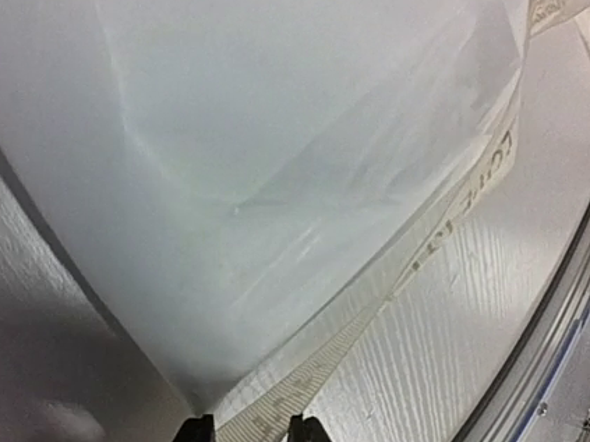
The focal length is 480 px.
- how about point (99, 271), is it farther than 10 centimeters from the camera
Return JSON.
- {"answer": false}
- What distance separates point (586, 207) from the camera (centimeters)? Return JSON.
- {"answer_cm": 34.2}
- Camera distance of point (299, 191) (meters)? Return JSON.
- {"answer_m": 0.118}
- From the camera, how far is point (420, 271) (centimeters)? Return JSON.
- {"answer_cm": 16.7}
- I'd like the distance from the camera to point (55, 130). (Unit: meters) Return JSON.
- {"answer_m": 0.075}
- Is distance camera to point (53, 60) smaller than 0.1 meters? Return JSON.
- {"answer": true}
